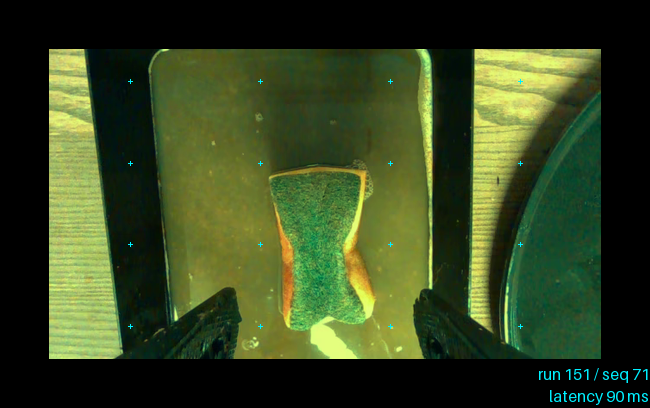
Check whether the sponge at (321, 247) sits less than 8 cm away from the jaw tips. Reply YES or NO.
YES
